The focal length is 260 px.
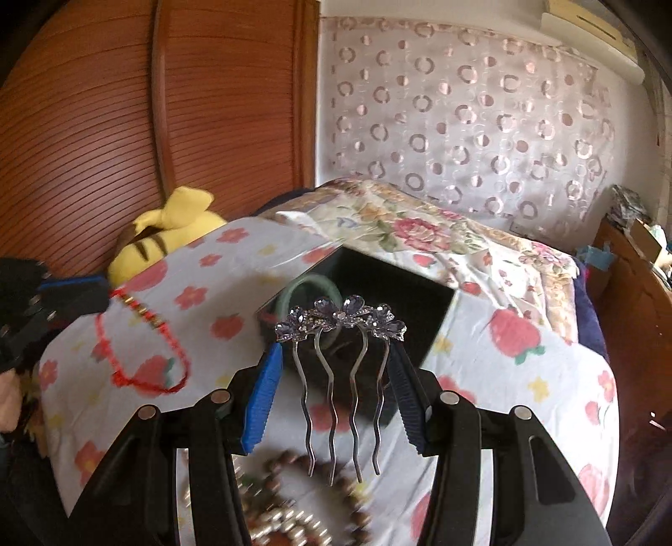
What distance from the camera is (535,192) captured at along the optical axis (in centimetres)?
136.5

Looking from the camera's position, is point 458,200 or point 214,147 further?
point 458,200

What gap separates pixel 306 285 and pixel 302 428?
4.87 inches

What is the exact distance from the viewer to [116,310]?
25.6 centimetres

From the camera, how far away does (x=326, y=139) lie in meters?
2.014

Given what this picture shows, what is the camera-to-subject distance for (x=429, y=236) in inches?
39.09

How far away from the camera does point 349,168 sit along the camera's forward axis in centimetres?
207.4

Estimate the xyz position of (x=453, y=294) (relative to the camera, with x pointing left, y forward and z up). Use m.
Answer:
(-0.107, 0.215, -0.010)

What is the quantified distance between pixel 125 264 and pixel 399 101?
195.8cm

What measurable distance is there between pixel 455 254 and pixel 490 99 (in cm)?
135.2

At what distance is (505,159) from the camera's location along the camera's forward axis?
1.378 m

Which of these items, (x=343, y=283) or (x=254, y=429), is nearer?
(x=254, y=429)

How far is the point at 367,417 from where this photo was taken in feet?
0.602

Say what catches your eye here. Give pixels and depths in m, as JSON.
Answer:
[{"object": "jewelled hair comb", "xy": [341, 321], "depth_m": 0.123}]

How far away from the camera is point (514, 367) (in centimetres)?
21.2

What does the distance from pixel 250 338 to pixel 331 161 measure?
2.192 m

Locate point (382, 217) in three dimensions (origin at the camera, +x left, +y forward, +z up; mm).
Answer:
(-202, 1065, 278)
